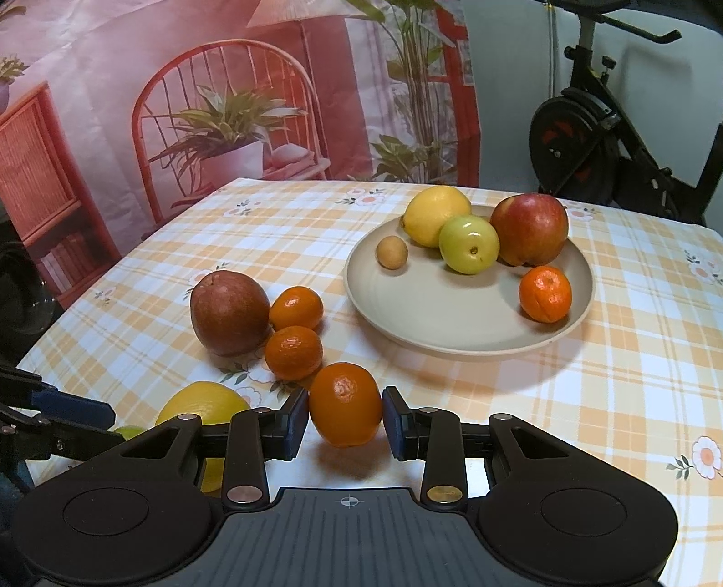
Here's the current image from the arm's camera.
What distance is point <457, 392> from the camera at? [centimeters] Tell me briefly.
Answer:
It's roughly 19.0 centimeters from the lens.
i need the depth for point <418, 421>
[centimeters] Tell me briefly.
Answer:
Depth: 10.3 centimeters.
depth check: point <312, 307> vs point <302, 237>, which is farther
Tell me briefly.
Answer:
Point <302, 237> is the more distant one.
